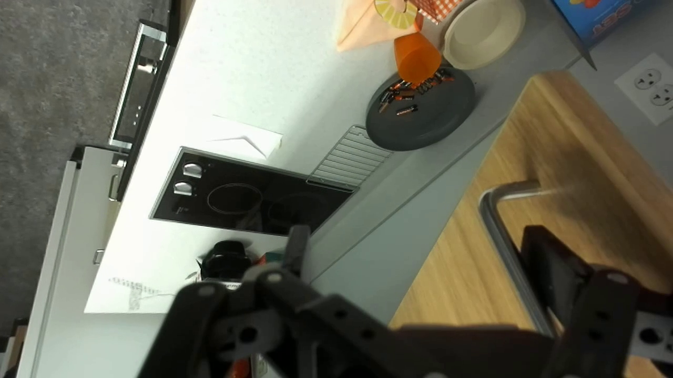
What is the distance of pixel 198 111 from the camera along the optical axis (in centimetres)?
80.6

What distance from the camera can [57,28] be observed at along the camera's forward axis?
1567 millimetres

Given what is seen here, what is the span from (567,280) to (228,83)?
741 millimetres

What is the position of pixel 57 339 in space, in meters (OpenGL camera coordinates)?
(-1.102, -0.590, -1.515)

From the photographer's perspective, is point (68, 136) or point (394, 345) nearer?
point (394, 345)

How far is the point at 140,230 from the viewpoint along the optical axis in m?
1.12

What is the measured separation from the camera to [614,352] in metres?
0.08

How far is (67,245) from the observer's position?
1.74 metres

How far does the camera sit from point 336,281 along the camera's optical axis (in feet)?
4.29

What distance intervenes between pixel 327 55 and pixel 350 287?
0.76 meters

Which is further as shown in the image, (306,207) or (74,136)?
(74,136)

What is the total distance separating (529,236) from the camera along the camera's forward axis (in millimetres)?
150

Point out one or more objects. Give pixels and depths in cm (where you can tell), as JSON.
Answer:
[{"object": "cabinet door", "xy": [451, 279]}, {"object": "bent metal handle", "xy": [507, 246], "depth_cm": 15.5}]

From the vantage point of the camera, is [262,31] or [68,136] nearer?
[262,31]

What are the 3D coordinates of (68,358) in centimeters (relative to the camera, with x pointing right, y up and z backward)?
(-103.9, -65.5, -148.9)

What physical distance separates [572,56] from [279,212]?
2.774 feet

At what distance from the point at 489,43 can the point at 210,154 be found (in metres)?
0.67

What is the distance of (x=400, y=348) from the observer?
79 millimetres
